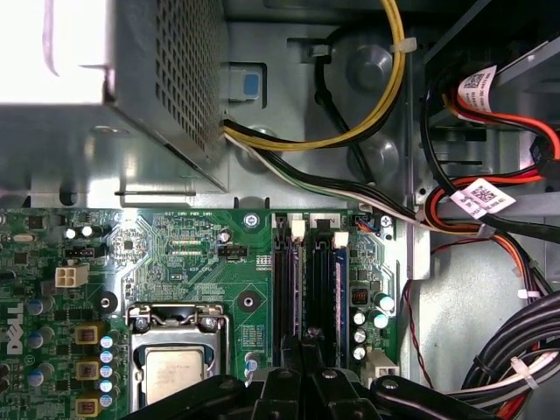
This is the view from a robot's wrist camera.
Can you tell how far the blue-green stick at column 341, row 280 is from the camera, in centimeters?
16.6cm.

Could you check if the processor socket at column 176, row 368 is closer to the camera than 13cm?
Nope.

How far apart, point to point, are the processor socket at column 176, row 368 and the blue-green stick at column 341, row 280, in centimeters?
9.6cm.

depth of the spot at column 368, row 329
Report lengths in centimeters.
18.2cm.

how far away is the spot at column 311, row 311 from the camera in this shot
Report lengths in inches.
7.1in.

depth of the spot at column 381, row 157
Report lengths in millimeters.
200mm.

